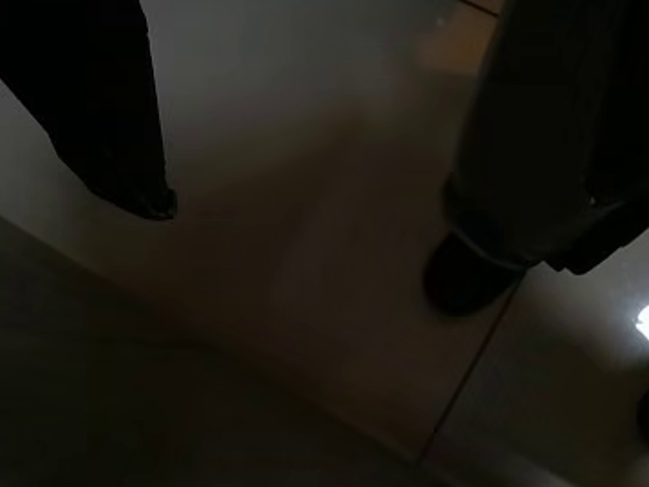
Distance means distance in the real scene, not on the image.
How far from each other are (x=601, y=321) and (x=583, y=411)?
0.079 m

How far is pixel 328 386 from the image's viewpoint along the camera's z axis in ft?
2.098

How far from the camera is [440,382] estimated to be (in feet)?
2.053

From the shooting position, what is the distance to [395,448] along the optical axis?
0.621m

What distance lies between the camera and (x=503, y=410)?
613 mm

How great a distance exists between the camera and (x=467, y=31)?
0.686 m

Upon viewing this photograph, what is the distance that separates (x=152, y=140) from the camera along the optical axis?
10.6 centimetres

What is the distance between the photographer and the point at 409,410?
62.5cm

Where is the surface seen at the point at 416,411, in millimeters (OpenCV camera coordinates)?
(81, 149, 625)

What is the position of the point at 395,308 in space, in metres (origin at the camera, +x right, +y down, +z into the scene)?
(0.063, 0.059, 0.643)

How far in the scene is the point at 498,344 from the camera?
0.624m

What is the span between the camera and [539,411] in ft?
1.997

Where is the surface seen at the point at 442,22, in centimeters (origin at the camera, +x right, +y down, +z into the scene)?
(11.0, -20.7, 69.1)
